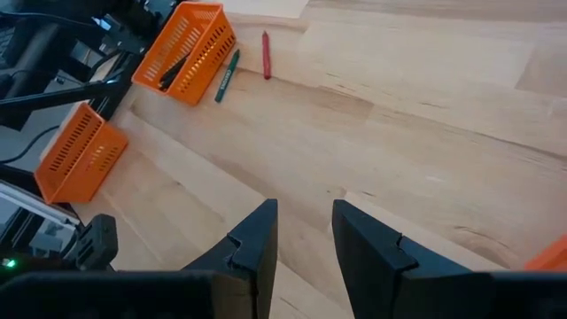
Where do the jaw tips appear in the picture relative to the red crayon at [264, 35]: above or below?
below
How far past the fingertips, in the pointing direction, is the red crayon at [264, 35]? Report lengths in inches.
14.0 in
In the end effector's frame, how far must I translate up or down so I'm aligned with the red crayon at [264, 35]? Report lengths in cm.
8.1 cm up
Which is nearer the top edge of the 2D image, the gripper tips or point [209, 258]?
the gripper tips
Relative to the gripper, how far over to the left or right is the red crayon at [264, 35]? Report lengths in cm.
3.7 cm left
